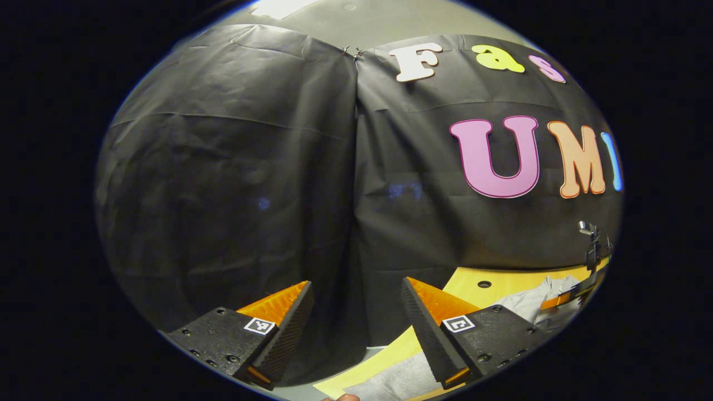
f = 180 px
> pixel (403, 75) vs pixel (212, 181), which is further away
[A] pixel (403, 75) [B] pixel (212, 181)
A
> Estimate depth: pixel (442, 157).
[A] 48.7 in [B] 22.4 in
B
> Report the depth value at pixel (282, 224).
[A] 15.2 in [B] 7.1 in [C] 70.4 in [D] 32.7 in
A
